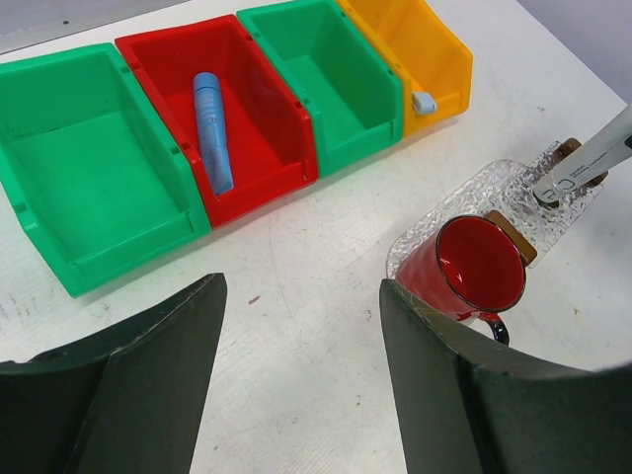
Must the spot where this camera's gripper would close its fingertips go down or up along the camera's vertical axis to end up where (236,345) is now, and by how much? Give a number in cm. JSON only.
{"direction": "down", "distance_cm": 7.4}

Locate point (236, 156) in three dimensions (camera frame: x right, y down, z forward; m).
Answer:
(-0.081, -0.089, 0.409)

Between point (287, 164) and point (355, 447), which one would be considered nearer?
point (355, 447)

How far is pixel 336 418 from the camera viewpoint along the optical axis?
1.111ft

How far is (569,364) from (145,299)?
1.456 ft

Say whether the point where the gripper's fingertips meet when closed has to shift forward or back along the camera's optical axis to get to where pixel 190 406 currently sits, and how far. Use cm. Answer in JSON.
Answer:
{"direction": "back", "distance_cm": 3.8}

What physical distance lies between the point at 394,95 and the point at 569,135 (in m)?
0.341

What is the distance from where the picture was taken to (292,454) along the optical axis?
12.54 inches

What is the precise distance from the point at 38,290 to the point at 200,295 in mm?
276

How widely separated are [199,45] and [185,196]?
0.542 ft

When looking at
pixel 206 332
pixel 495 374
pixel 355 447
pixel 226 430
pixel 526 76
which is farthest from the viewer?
pixel 526 76

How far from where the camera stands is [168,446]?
0.095 meters

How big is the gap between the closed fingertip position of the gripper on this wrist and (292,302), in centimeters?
22.3

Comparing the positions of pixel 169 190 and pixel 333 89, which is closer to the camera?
pixel 169 190

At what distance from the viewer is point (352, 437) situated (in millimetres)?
335

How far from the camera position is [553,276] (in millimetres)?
463

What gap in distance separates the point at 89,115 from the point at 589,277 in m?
0.595

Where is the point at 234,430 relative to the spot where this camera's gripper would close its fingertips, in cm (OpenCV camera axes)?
(-6.0, 13.7, 16.5)

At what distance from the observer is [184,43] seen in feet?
1.204

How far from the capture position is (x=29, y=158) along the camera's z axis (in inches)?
13.75

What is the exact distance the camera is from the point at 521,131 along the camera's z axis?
0.552 meters

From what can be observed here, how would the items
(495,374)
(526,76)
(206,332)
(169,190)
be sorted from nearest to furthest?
1. (495,374)
2. (206,332)
3. (169,190)
4. (526,76)

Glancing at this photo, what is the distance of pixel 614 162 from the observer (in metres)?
0.381

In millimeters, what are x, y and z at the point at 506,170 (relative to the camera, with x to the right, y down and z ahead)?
(255, -94, 512)

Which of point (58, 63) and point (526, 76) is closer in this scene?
point (58, 63)

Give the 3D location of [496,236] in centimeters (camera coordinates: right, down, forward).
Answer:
(16.8, -0.5, 35.6)

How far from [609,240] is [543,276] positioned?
13.9 cm
